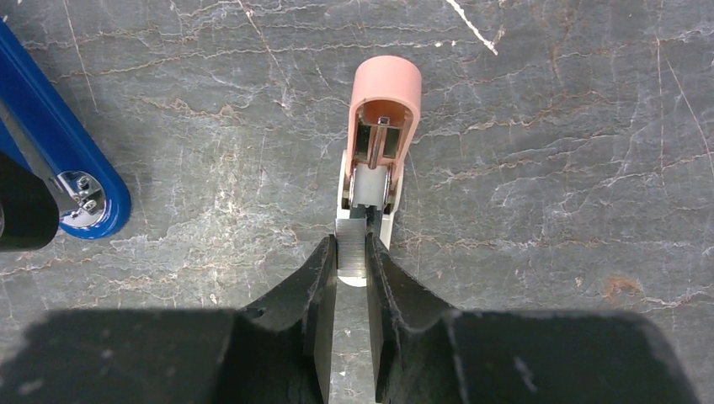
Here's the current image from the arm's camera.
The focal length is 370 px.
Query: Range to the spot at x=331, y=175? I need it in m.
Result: roughly 0.18 meters
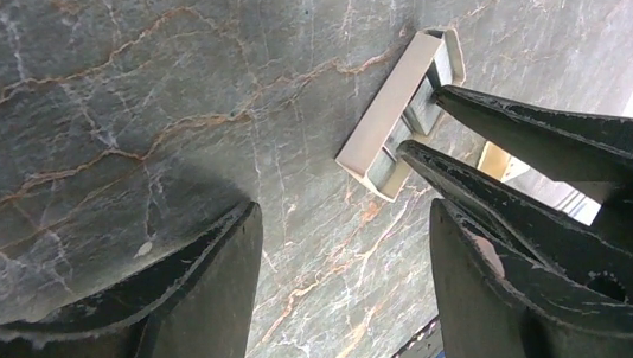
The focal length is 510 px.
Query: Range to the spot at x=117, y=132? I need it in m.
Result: roughly 0.11 meters
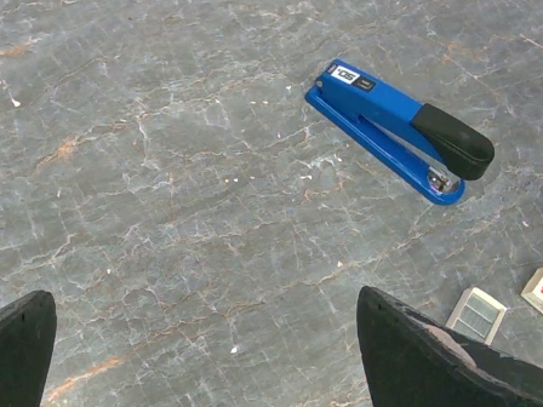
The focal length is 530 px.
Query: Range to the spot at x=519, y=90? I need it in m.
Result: roughly 0.51 meters
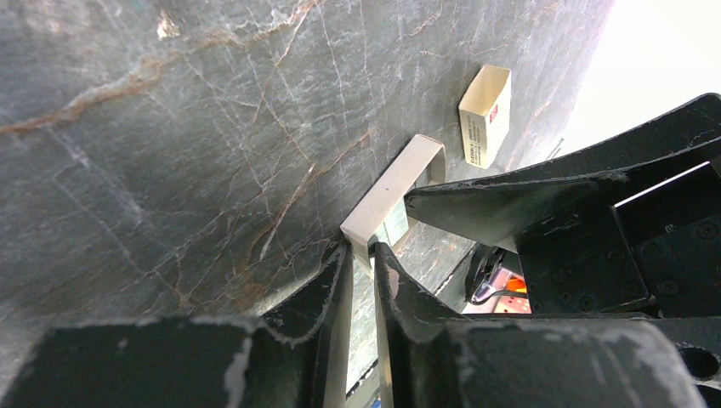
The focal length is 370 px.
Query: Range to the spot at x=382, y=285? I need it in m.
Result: roughly 0.10 meters
